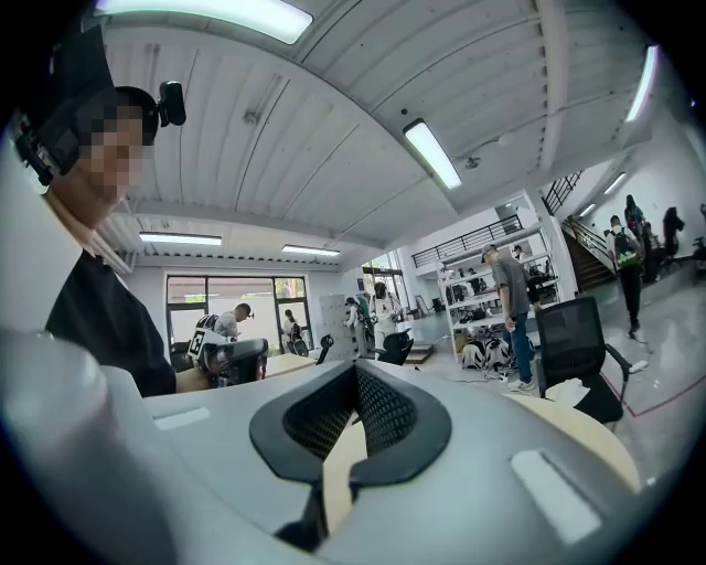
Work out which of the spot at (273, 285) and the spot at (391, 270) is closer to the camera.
the spot at (273, 285)
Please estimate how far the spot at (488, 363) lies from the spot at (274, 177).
377 centimeters
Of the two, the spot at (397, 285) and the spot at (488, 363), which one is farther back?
the spot at (397, 285)
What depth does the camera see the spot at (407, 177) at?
202 centimeters
